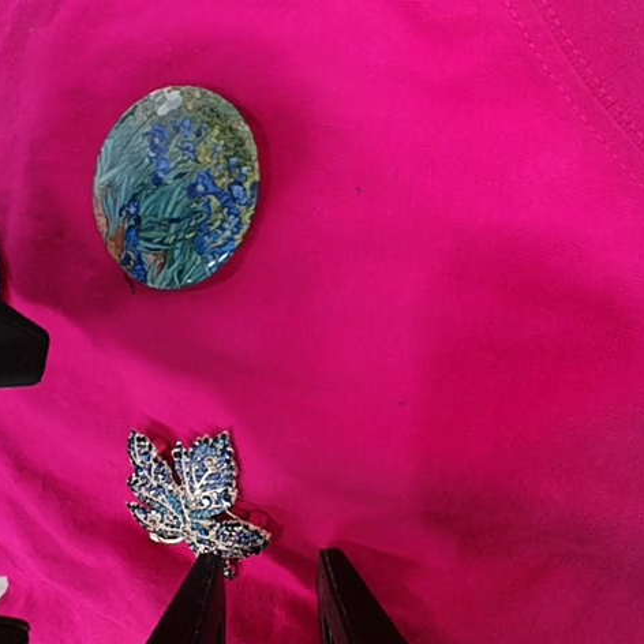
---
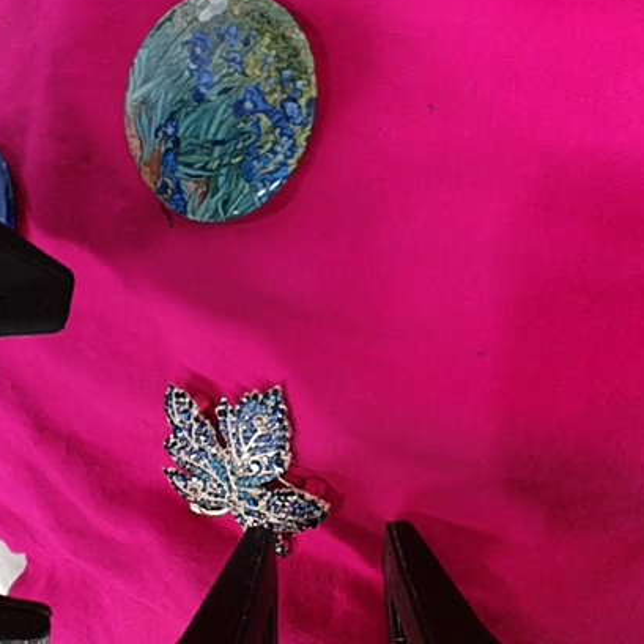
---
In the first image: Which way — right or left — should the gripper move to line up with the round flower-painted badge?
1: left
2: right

1

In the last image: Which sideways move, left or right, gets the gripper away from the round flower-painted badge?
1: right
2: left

1

